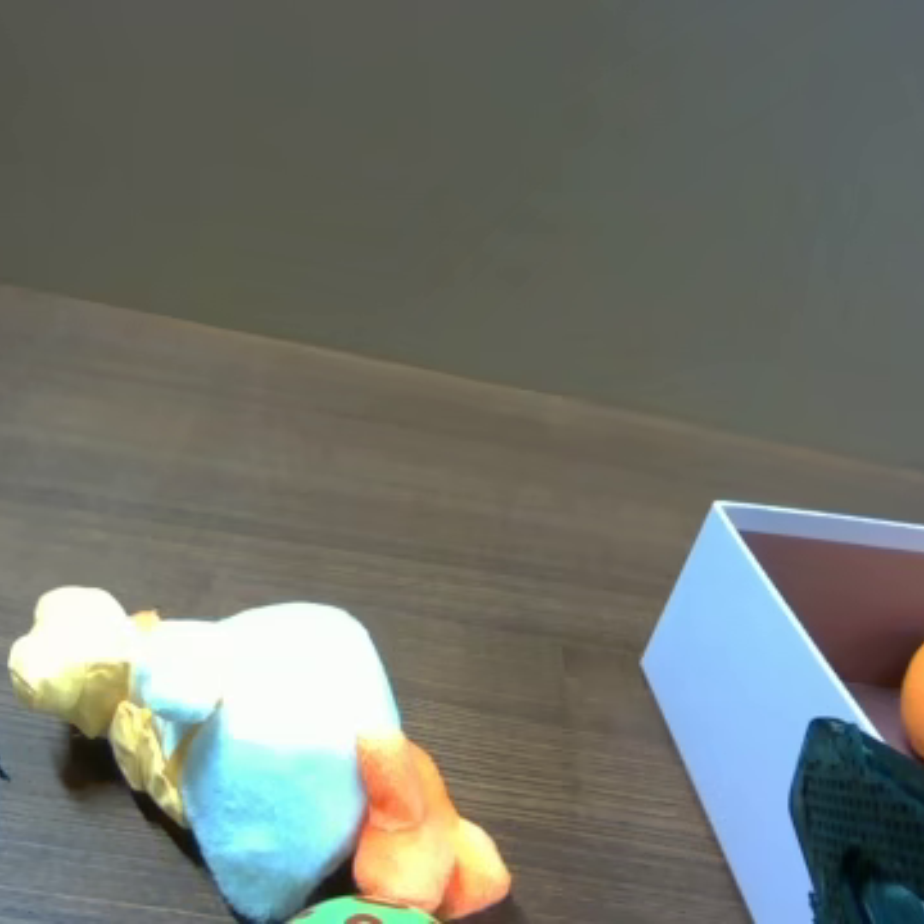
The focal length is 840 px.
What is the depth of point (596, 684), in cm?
37.0
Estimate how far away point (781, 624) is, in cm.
28.2
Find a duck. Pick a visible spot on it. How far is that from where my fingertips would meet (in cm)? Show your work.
Where the fingertips would meet: pixel (391, 760), depth ≈ 9.5 cm
Duck: pixel (257, 745), depth ≈ 23.5 cm
Forward = object depth − fingertip depth = 23.5 − 9.5 = 14.0 cm
Right of the fingertips ≈ -3.9 cm
Down from the fingertips ≈ 4.6 cm
Straight-line distance = √(forward² + right² + down²) = √(14.0² + (-3.9)² + 4.6²) = 15.2 cm
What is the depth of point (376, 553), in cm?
42.2
